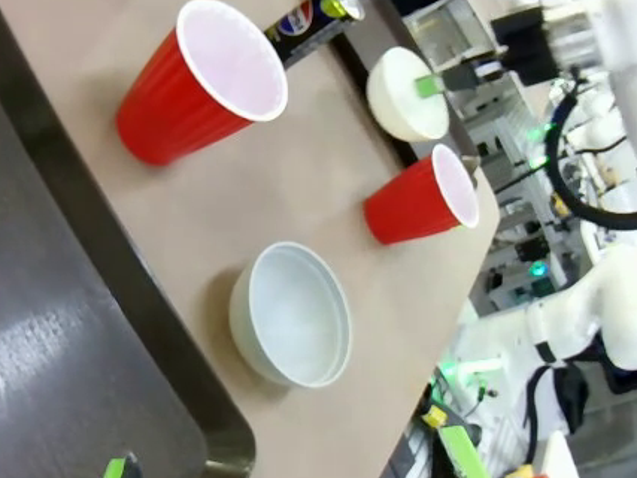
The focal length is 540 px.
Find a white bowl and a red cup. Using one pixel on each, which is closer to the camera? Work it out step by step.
White bowl: pixel (288, 303), depth ≈ 45.5 cm
Red cup: pixel (226, 64), depth ≈ 39.3 cm
Depths: 39.3 < 45.5
Answer: red cup
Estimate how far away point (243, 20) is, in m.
0.372
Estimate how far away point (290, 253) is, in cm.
42.2
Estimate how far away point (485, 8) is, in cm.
205.9
